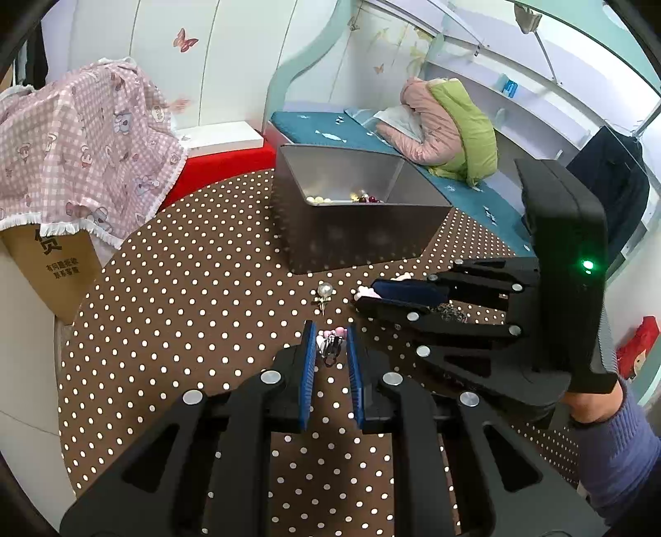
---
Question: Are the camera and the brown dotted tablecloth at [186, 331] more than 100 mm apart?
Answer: Yep

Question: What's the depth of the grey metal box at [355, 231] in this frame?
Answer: Roughly 186 mm from the viewpoint.

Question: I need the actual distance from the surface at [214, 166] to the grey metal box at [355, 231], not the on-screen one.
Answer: It's about 1050 mm.

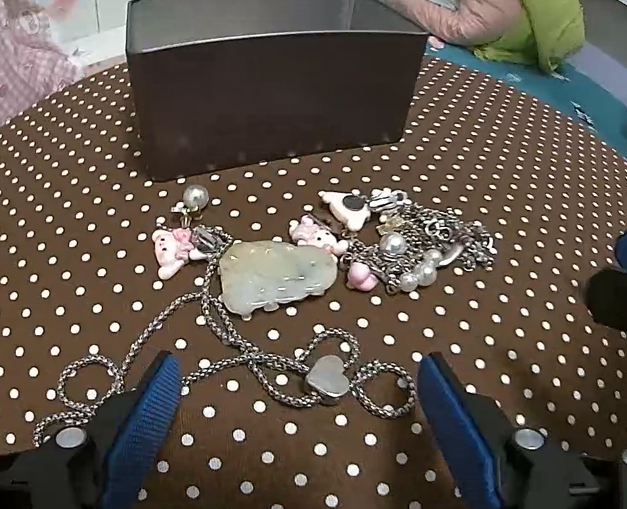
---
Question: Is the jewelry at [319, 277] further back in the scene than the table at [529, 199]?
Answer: Nope

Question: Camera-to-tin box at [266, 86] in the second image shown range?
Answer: That's 165 mm.

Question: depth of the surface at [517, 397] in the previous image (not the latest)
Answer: Estimated at 74 mm.

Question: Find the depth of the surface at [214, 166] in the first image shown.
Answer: The camera is 986 mm from the surface at [214, 166] in the first image shown.

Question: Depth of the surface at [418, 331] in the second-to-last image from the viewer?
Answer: 130 mm, roughly.

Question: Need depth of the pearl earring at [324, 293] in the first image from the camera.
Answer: Roughly 187 mm.

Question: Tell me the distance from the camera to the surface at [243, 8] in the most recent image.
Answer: I'd estimate 212 mm.

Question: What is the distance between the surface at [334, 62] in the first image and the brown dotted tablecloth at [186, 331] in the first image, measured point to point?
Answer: ~1612 mm

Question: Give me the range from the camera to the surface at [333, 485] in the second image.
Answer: Around 108 mm.

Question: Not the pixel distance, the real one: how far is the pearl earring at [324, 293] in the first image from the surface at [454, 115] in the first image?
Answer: The distance is about 1320 mm.

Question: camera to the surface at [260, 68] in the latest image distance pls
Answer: The camera is 157 mm from the surface at [260, 68] in the latest image.

